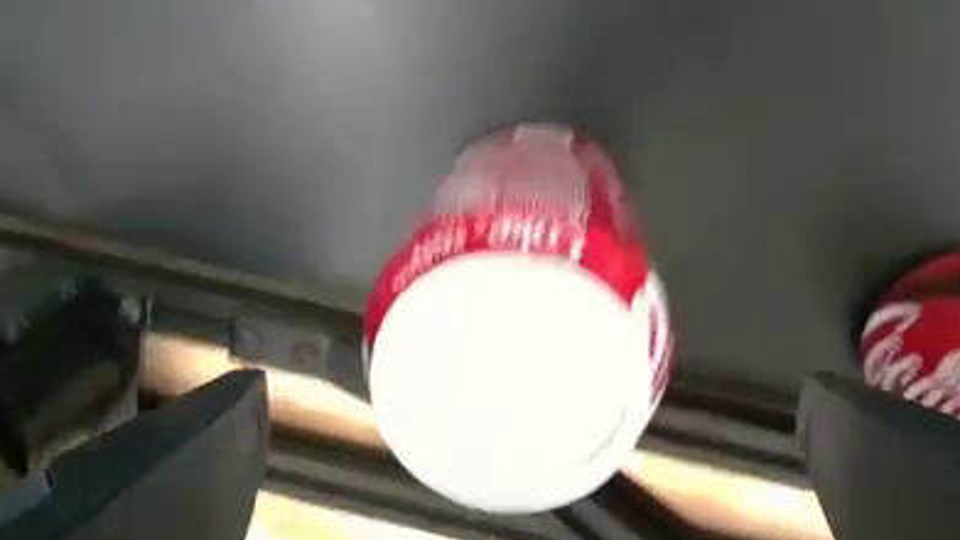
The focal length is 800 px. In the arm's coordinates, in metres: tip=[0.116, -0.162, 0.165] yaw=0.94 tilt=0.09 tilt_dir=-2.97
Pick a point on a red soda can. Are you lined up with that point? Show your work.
Red soda can: at (514, 310)
Where the gripper would land: (529, 310)
Error right in the image ≈ -0.003 m
Error up in the image ≈ -0.001 m
Image right, in the arm's axes = (cos(yaw), sin(yaw)) = (cos(0.94), sin(0.94)) = (0.590, 0.808)
Image up, in the arm's axes = (-sin(yaw), cos(yaw)) = (-0.808, 0.590)
Move = error right * image right + error up * image up = -0.003 * (0.590, 0.808) + (-0.001) * (-0.808, 0.590) = (-0.001, -0.003) m
Target = tip + move = (0.116, -0.162) + (-0.001, -0.003) = (0.115, -0.165) m
Distance to move = sqrt((-0.001)^2 + (-0.003)^2) = 0.003 m
Lined up (within 0.02 m)? 0.003 < 0.02, so yes
